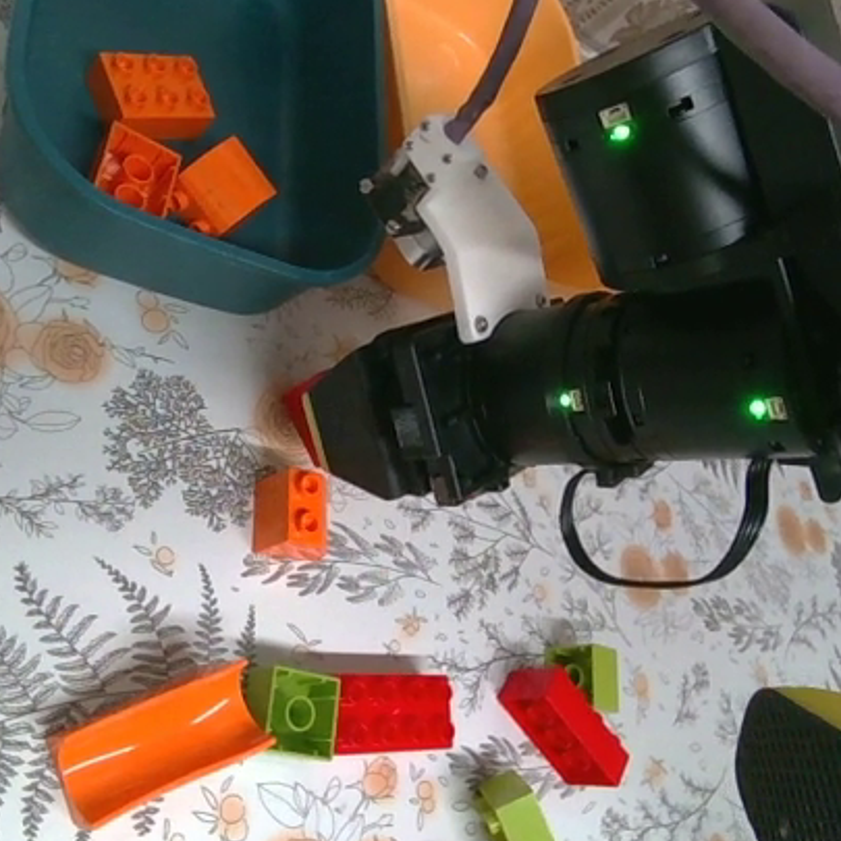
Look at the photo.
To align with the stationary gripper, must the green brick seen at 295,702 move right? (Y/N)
Y
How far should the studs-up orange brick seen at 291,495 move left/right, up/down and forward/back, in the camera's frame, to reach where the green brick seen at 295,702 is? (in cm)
Right 0.2 centimeters, down 8.1 centimeters, back 1.3 centimeters
